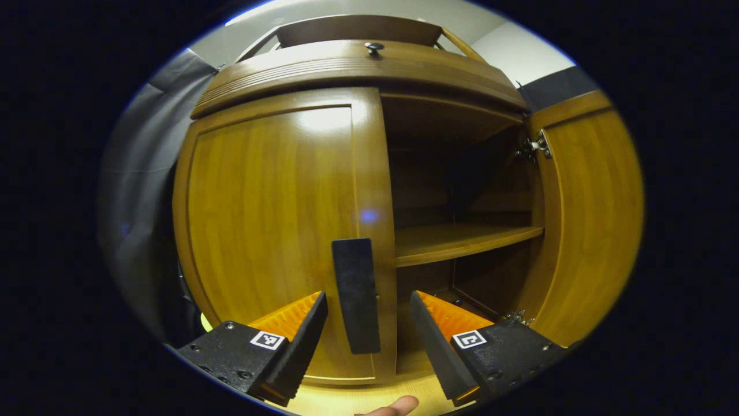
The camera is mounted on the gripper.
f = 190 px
The depth at the black upright handle near <355, 294> is 4.6 inches.
The distance between the lens and point <427, 306> is 4.3 inches.
Seen from the camera, of point <434, 101> and point <277, 154> the further one is point <434, 101>.
From the viewpoint of this photo, point <314, 318> is 4.0 inches away.
Between point <256, 289> and point <439, 136>, the one closer to the camera is point <256, 289>.
The distance between the lens and point <483, 141> is 12.1 inches.
